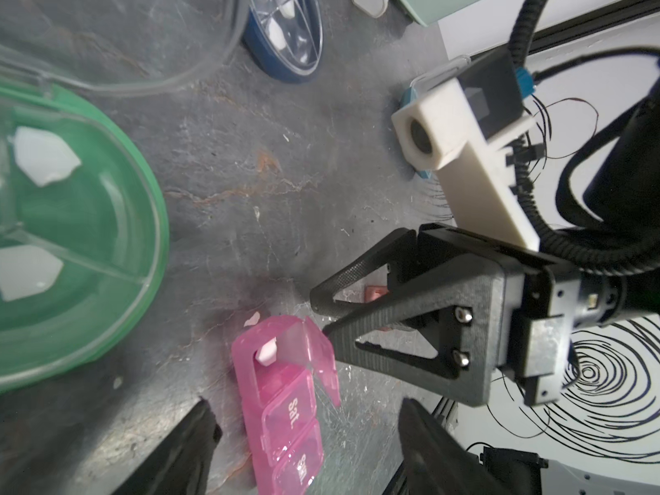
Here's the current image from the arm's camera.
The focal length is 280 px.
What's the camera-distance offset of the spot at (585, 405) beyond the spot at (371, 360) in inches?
17.2 inches.
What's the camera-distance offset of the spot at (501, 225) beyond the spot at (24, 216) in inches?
3.2 inches.
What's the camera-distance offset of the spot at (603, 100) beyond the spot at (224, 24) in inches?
19.1 inches.
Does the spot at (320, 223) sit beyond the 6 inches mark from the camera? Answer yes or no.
Yes.
